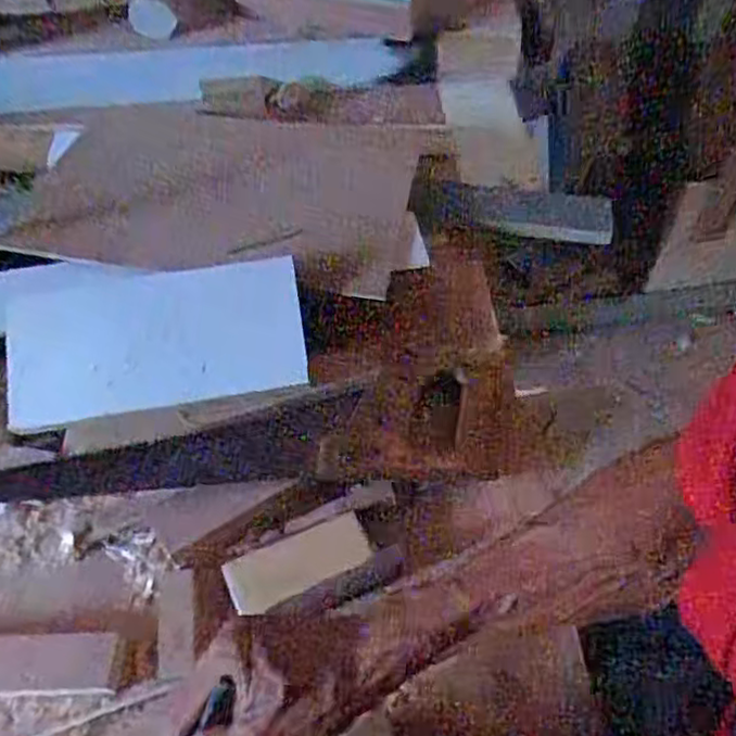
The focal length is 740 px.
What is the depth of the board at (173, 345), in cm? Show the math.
Endpoints: (6, 366), (302, 316)
Physical size ≈ 23.5 cm
Apparent size = √((302 - 6)² + (366 - 316)²) = 300 px
Depth = focal length × physical size / apparent size = 740 × 23.5 / 300 = 58.0 cm
